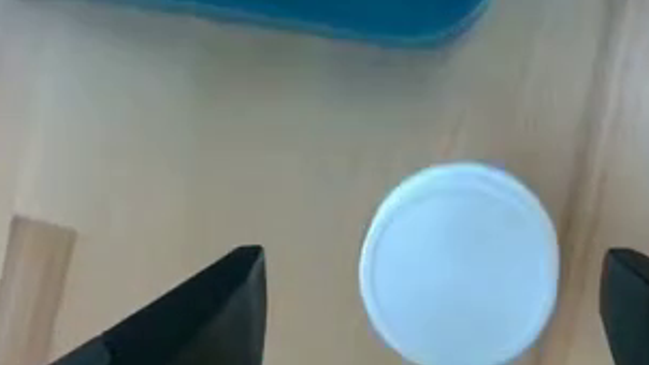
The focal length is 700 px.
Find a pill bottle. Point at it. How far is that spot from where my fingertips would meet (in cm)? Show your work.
Where the fingertips would meet: pixel (438, 278), depth ≈ 11.0 cm
Pill bottle: pixel (458, 269), depth ≈ 12.6 cm
Forward = object depth − fingertip depth = 12.6 − 11.0 = 1.6 cm
Right of the fingertips ≈ 0.5 cm
Down from the fingertips ≈ 0.1 cm
Total distance = √(forward² + right² + down²) = √(1.6² + 0.5² + 0.1²) = 1.7 cm
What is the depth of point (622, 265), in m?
0.099
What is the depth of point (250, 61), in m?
0.206
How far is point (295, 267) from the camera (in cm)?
20.4
